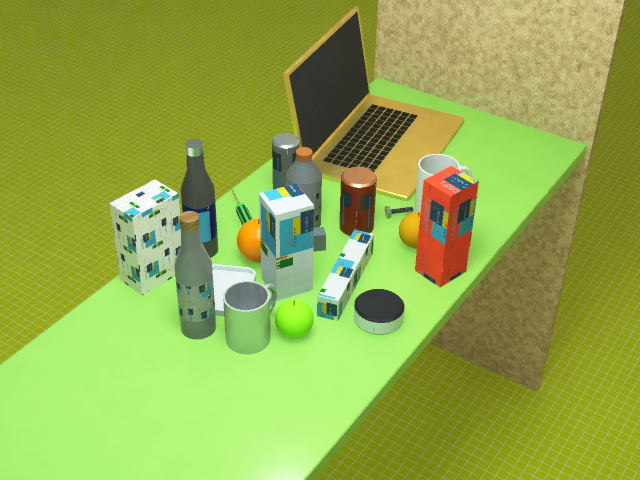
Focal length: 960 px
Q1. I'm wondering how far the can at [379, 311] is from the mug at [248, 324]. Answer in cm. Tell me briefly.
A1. 23 centimeters

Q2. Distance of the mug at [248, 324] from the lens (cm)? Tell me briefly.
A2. It's roughly 153 centimeters from the lens.

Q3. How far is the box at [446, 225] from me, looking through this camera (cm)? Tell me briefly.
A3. About 162 centimeters from the camera.

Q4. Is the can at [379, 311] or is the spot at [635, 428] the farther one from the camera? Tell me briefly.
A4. The spot at [635, 428] is deeper.

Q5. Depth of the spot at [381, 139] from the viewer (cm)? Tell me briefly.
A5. 207 centimeters, roughly.

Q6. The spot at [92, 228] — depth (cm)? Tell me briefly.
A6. Roughly 309 centimeters from the viewpoint.

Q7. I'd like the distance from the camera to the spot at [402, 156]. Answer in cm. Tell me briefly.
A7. 202 centimeters.

